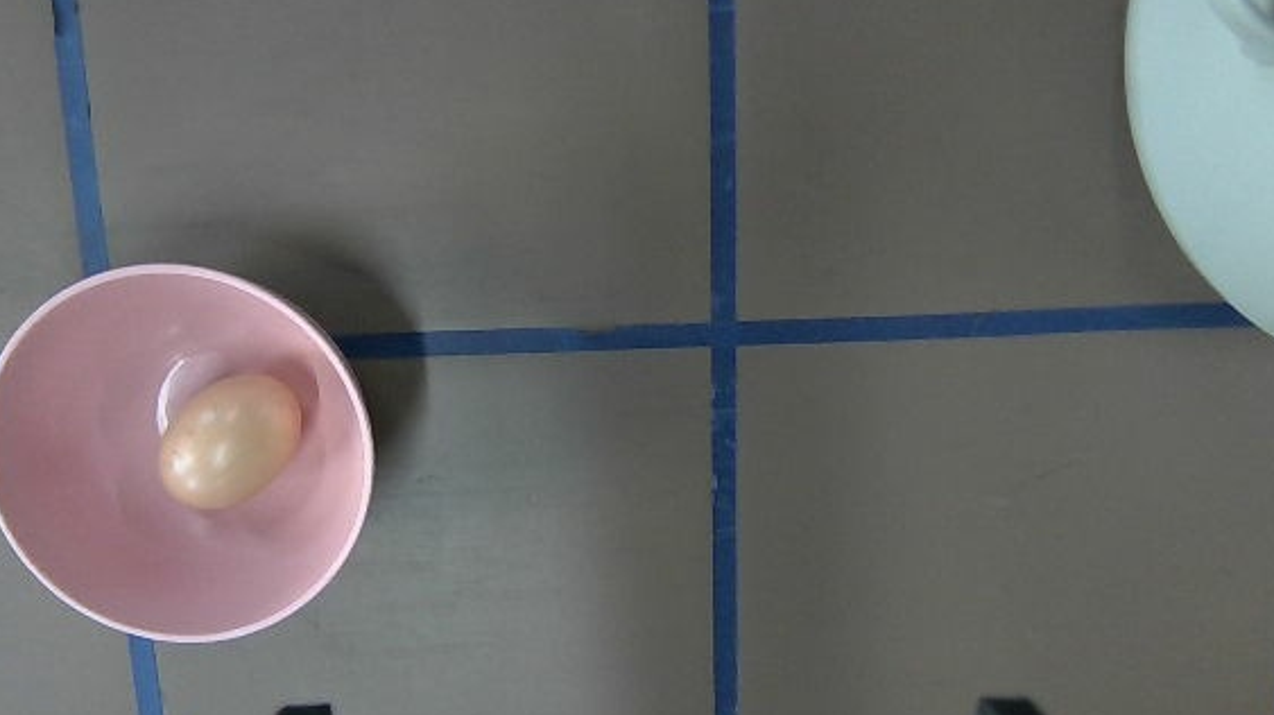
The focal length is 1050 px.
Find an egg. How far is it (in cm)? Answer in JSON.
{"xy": [231, 440], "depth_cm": 39.3}
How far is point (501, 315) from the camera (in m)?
0.406
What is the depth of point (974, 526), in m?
0.425
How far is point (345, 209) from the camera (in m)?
0.398
